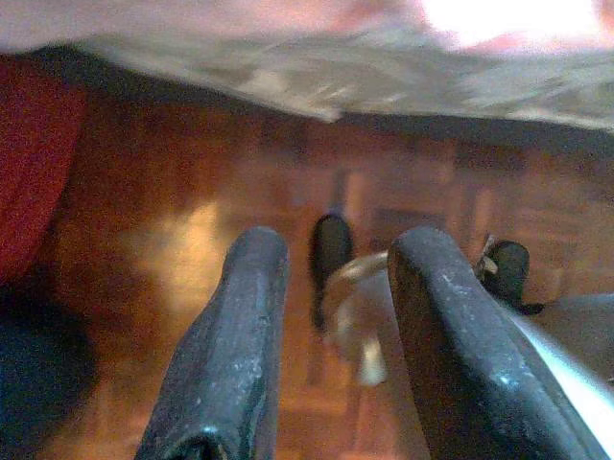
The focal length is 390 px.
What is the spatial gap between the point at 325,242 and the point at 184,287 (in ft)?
0.818

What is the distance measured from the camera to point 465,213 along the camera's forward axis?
644mm

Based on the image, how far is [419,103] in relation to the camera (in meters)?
0.353

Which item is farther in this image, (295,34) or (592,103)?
(592,103)

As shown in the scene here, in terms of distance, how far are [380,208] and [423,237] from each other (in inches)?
22.21

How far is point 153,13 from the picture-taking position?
8.35 inches

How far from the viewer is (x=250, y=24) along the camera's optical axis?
212mm

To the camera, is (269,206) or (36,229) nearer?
(36,229)

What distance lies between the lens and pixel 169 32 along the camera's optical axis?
0.234 m

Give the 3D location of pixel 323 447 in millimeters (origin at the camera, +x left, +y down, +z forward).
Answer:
(-31, 383, 676)

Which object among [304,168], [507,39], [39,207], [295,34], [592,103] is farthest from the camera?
[304,168]

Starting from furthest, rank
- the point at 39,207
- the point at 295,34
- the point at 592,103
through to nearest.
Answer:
1. the point at 39,207
2. the point at 592,103
3. the point at 295,34

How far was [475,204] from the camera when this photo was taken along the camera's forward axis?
2.113ft

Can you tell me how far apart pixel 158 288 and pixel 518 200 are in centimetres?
62.7

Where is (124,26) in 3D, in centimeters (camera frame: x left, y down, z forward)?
(10.9, -12.3, 22.9)

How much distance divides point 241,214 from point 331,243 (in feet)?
0.515

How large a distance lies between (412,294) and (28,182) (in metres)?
0.531

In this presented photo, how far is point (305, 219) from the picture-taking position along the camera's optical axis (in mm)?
642

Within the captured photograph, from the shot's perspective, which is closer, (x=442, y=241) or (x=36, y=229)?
(x=442, y=241)

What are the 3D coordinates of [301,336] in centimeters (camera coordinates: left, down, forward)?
(0.8, 18.2, 65.9)

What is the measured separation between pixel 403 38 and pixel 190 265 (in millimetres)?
533

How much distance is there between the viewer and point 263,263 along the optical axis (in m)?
0.079

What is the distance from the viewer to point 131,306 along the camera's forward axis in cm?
64.7
